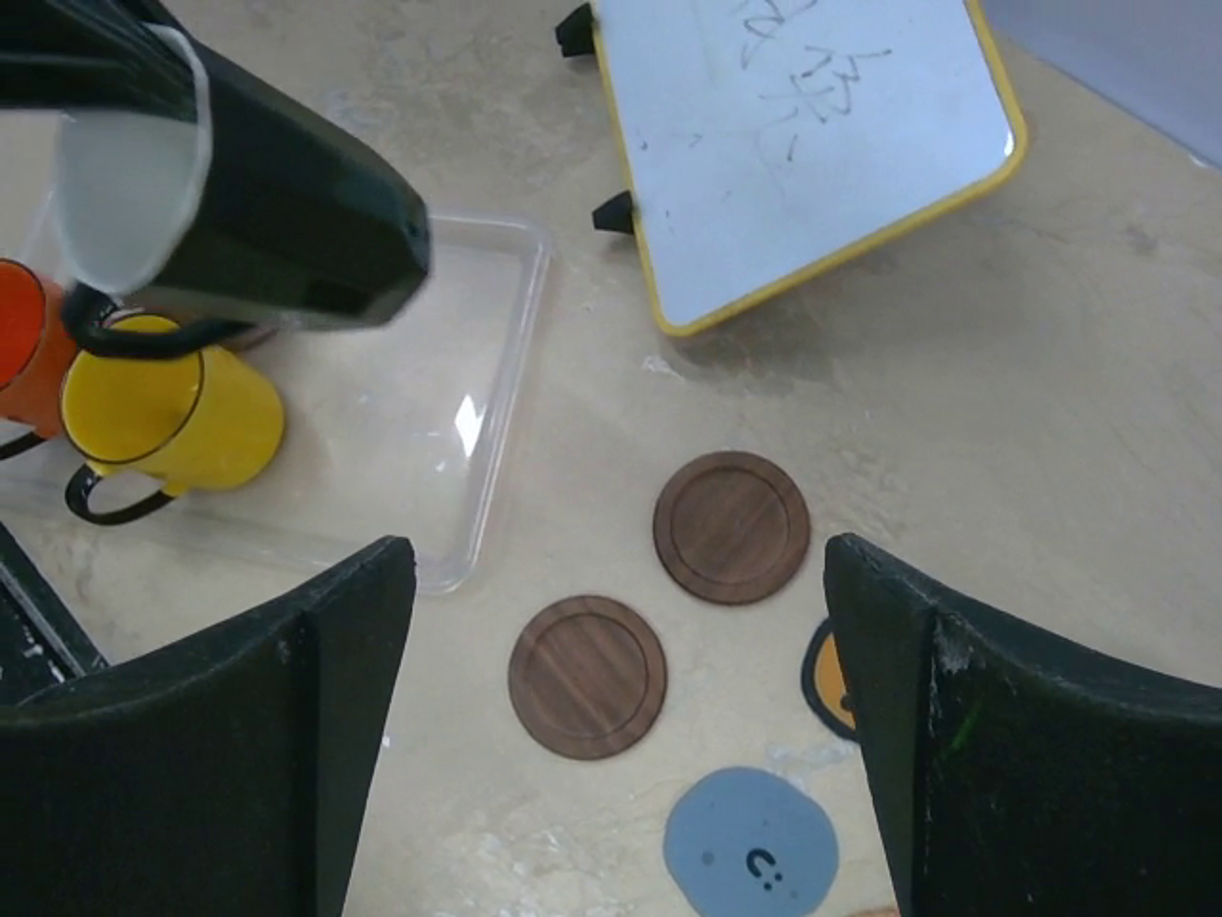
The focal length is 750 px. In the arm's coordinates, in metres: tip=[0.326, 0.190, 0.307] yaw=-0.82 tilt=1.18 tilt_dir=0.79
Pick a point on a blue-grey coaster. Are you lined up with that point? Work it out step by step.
Blue-grey coaster: pixel (749, 849)
Going straight down, the gripper lands at: (674, 637)
Gap right in the image ≈ 0.039 m
Gap up in the image ≈ -0.111 m
Image right, in the arm's axes = (cos(yaw), sin(yaw)) = (cos(-0.82), sin(-0.82)) = (0.682, -0.731)
Image up, in the arm's axes = (-sin(yaw), cos(yaw)) = (0.731, 0.682)
Move = gap right * image right + gap up * image up = 0.039 * (0.682, -0.731) + (-0.111) * (0.731, 0.682) = (-0.055, -0.104) m
Goal = tip + move = (0.326, 0.190) + (-0.055, -0.104) = (0.271, 0.086) m
Length of the move = sqrt((-0.055)^2 + (-0.104)^2) = 0.118 m
Lined up (within 0.02 m)? 0.118 >= 0.02, so no
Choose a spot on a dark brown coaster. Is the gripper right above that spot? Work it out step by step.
Dark brown coaster: pixel (587, 663)
Going straight down, the gripper lands at: (674, 637)
Gap right in the image ≈ -0.049 m
Gap up in the image ≈ -0.014 m
Image right, in the arm's axes = (cos(yaw), sin(yaw)) = (cos(-0.82), sin(-0.82)) = (0.682, -0.731)
Image up, in the arm's axes = (-sin(yaw), cos(yaw)) = (0.731, 0.682)
Move = gap right * image right + gap up * image up = -0.049 * (0.682, -0.731) + (-0.014) * (0.731, 0.682) = (-0.044, 0.026) m
Goal = tip + move = (0.326, 0.190) + (-0.044, 0.026) = (0.282, 0.216) m
Length of the move = sqrt((-0.044)^2 + 0.026^2) = 0.051 m
Lined up (within 0.02 m)? 0.051 >= 0.02, so no
